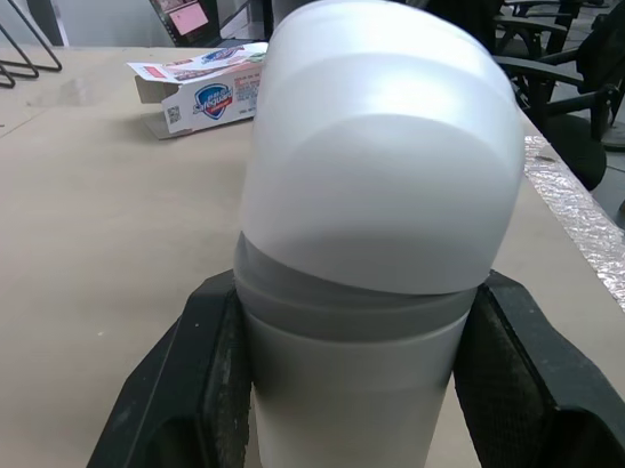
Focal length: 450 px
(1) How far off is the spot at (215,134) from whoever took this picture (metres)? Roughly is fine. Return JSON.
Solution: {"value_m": 0.32}
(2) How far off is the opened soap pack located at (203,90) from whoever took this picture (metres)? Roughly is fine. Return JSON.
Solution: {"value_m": 0.31}
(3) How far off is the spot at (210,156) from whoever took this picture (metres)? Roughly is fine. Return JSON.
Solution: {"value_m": 0.29}
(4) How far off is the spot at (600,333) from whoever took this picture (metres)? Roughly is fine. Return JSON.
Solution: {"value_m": 0.16}
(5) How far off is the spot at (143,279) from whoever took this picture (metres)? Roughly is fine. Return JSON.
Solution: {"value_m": 0.19}
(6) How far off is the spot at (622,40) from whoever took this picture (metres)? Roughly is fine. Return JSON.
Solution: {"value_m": 0.92}
